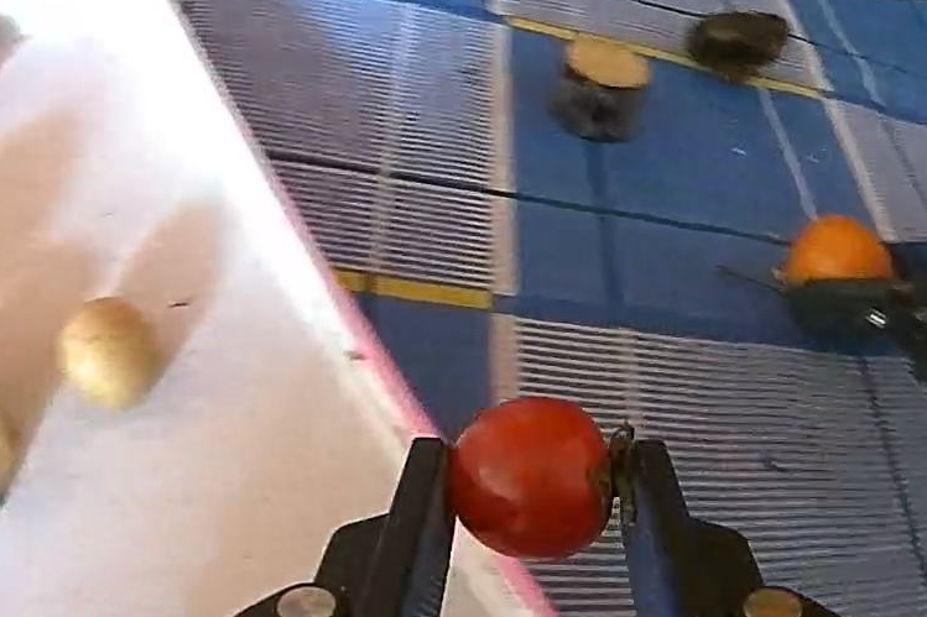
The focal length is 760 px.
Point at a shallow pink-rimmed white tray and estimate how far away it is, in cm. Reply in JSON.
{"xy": [95, 161], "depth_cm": 22.0}
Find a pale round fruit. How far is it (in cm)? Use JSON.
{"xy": [109, 356], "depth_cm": 16.1}
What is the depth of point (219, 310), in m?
0.199
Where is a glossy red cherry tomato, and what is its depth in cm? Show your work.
Position in the image: (529, 468)
Edges: (529, 397), (529, 558)
Span in pixels = 558 - 397 = 161 px
Actual span ≈ 2.4 cm
Depth = focal length * actual span / span in pixels = 760 * 2.4 / 161 = 11.3 cm
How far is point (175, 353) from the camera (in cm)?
18.8
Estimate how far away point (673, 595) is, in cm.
7.7
